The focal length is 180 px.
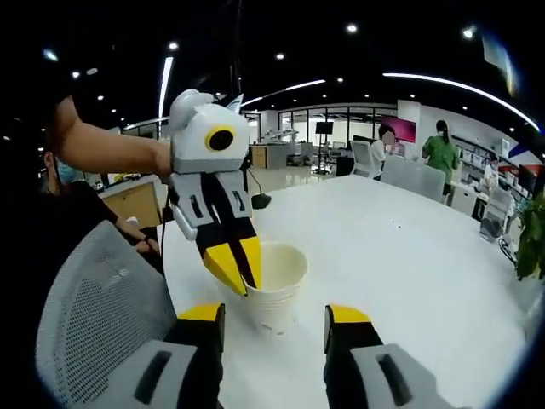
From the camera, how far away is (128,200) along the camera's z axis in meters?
1.357

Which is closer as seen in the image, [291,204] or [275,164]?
[291,204]

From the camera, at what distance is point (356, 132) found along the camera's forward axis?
4.751 meters

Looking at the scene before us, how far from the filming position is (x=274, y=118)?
17.866 ft

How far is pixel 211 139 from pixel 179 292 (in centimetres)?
26.5

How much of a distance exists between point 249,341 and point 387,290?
0.819ft

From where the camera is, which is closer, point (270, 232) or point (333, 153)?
point (270, 232)

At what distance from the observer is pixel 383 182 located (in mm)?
1012

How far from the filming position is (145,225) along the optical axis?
155.9cm

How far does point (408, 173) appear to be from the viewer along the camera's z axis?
2.836ft

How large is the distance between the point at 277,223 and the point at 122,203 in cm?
173.4

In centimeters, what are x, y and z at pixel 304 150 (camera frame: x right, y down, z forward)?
(96.4, -213.4, 517.9)

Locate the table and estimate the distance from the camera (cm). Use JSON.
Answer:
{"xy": [409, 256], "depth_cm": 34.1}

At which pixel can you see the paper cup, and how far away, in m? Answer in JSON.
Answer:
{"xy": [275, 298], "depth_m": 0.150}

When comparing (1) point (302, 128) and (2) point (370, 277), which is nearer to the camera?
(2) point (370, 277)

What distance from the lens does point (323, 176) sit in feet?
14.499

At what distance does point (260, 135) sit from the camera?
5712 mm

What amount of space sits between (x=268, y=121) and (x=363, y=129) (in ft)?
10.332

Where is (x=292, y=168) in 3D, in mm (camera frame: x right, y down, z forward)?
(604, -1599, 5403)
